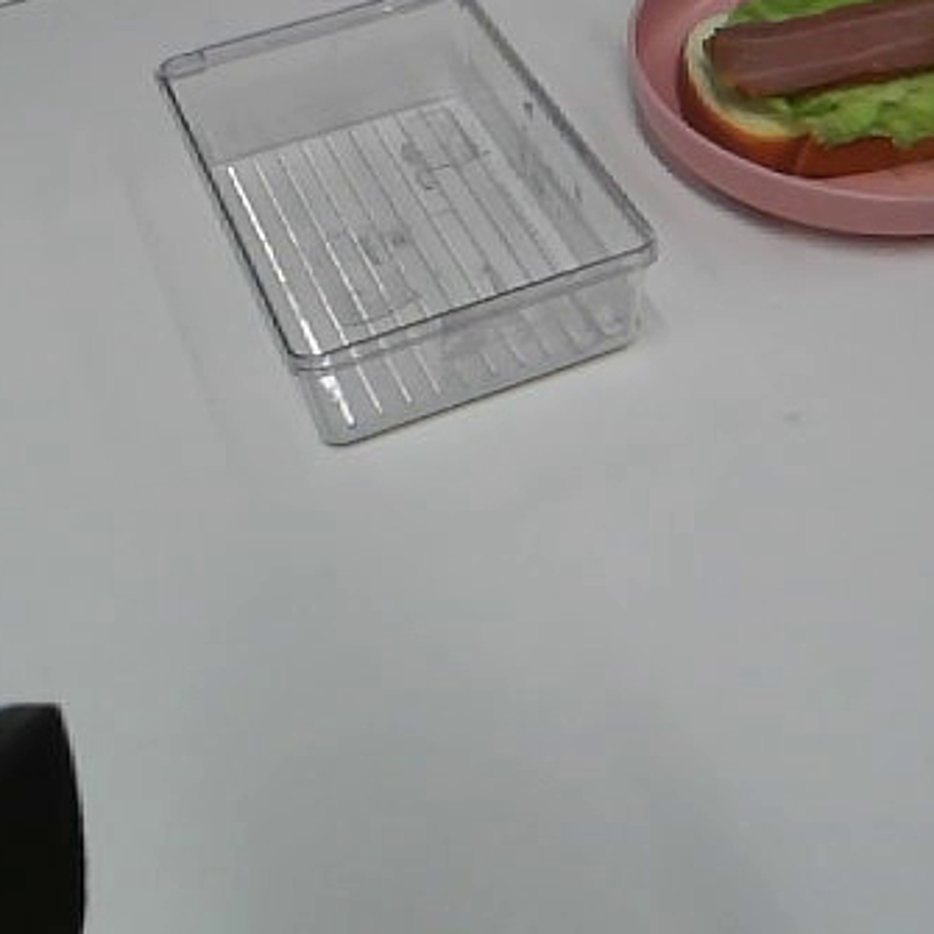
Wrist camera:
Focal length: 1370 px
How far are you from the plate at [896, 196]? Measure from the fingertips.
43.3 cm

